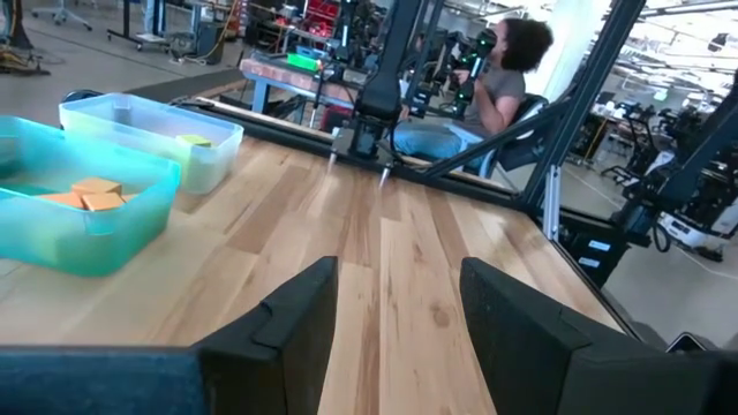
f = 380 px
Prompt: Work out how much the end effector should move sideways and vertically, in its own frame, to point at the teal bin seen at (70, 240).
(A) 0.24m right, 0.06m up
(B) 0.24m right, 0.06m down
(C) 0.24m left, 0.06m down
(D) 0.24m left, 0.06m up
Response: (C)

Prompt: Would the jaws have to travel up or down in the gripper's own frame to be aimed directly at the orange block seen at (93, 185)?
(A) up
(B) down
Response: (B)

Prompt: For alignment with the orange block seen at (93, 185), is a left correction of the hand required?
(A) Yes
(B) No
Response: (A)

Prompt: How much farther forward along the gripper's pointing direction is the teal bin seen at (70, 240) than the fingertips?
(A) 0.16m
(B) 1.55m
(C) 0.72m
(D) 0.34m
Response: (A)

